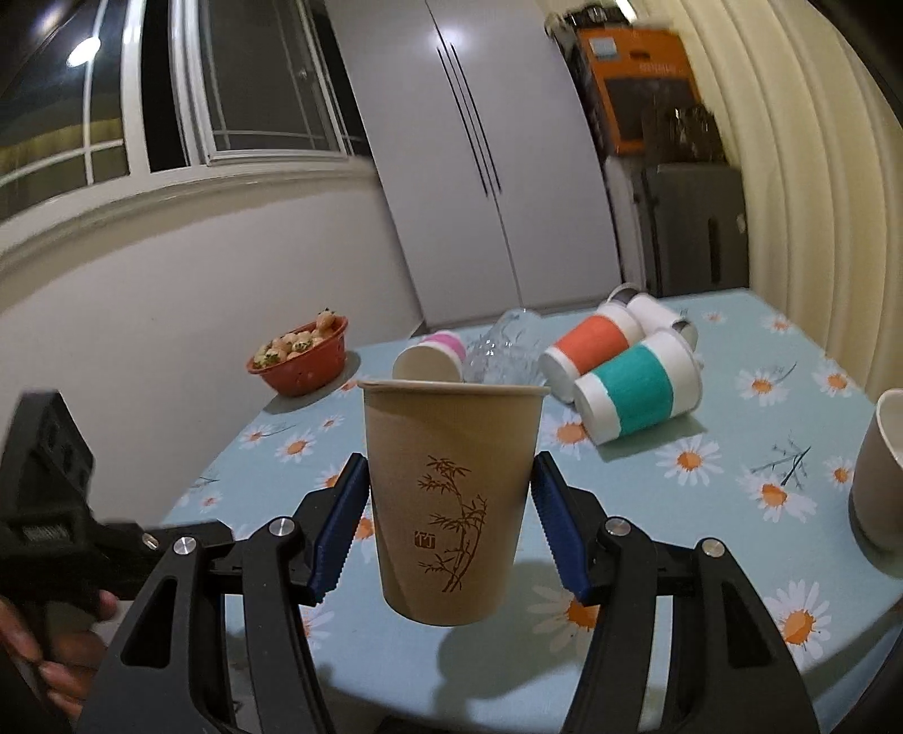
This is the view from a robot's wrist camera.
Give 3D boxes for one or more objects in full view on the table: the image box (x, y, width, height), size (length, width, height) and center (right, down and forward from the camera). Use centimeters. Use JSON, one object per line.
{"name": "beige cup", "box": [359, 381, 190, 245], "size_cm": [6.7, 3.8, 15.0], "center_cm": [0.8, 7.5, 12.1]}

